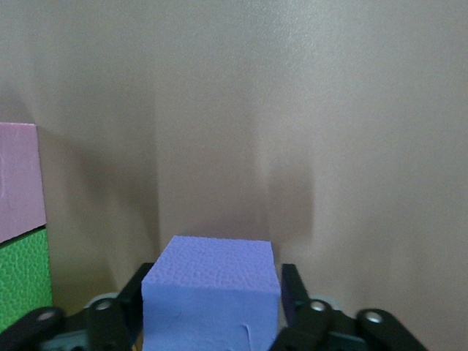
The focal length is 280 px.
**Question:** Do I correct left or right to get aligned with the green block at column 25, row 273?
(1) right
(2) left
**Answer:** (2) left

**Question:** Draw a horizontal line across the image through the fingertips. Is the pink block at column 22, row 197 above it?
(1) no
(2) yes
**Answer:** (2) yes

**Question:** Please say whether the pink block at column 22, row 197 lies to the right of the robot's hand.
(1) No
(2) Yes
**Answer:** (1) No

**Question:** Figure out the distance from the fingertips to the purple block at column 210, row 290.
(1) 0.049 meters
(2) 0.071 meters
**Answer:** (1) 0.049 meters

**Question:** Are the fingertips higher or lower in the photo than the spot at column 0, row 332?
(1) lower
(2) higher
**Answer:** (2) higher

